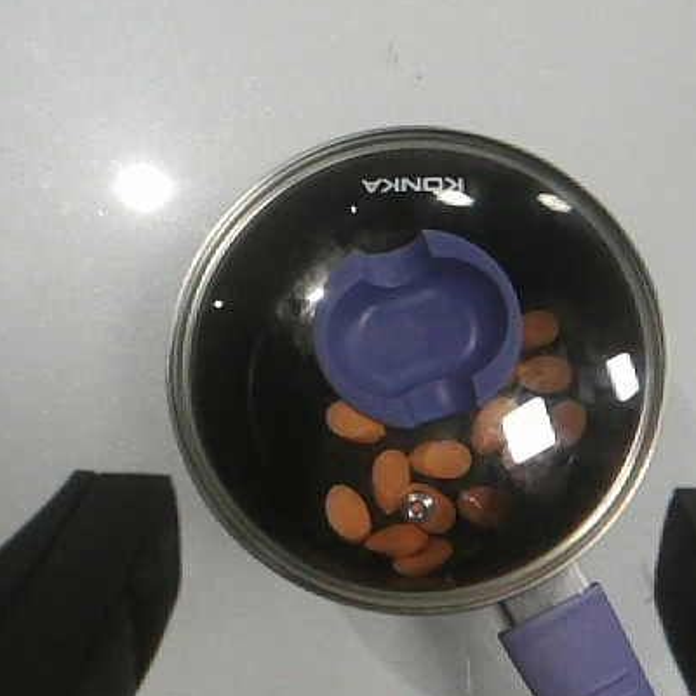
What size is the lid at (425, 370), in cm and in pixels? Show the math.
True span ≈ 16.9 cm
Edge pixels: (174, 333), (658, 406)
Span in pixels = √((658 - 174)² + (406 - 333)²) = 489 px
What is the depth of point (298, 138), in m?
0.410
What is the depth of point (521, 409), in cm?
28.8
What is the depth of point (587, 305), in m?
0.297
